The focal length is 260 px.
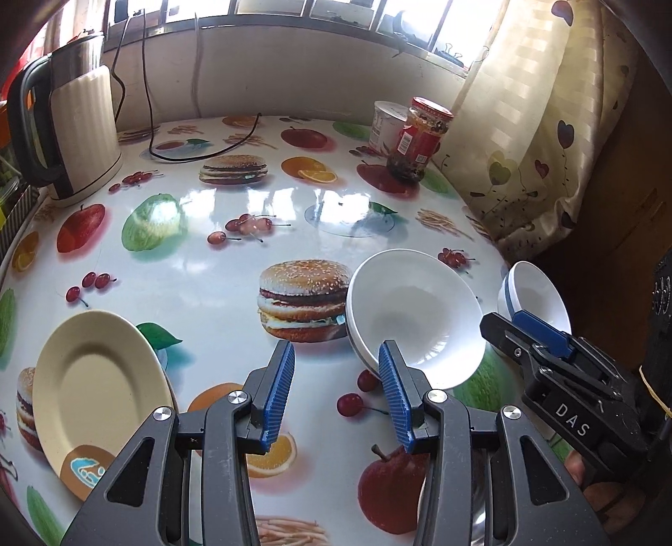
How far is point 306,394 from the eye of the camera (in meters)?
0.178

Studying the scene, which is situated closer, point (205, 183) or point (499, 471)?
point (499, 471)

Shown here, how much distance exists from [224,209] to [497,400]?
1.170ft

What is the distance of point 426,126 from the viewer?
29.8 centimetres

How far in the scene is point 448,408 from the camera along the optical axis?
68mm

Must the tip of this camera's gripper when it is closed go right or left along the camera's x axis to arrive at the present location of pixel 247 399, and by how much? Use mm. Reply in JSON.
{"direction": "left", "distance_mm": 30}

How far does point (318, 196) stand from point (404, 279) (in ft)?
0.549

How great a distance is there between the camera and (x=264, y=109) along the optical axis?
43.2 cm

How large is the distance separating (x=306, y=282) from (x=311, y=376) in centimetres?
8.6

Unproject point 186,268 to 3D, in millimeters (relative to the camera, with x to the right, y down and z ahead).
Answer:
(-136, -13, 211)

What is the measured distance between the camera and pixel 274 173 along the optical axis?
0.318 metres

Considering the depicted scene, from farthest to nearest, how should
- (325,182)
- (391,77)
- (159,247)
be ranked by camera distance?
(391,77), (325,182), (159,247)

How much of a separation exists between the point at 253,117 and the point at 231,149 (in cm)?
14.7

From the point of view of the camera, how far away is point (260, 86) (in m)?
0.389

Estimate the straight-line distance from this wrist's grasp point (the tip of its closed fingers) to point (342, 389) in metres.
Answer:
0.074

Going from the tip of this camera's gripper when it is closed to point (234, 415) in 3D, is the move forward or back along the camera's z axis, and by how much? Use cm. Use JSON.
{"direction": "back", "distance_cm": 5.9}

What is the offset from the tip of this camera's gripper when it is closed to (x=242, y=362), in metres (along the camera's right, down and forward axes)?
(-0.069, 0.026, 0.049)

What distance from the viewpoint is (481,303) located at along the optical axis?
271 millimetres

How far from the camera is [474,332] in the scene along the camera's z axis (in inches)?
6.94

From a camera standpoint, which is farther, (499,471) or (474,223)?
(474,223)

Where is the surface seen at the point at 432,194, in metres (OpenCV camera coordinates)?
(0.162, -0.143, 0.386)

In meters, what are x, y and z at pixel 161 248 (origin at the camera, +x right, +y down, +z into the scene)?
(-0.172, -0.033, 0.215)

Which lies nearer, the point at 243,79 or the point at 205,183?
the point at 205,183

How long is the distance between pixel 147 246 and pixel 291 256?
0.502 ft

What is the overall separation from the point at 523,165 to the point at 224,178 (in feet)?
2.005

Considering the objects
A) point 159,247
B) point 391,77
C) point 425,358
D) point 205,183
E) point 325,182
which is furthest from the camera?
point 391,77

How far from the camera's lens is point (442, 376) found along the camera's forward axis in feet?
0.524
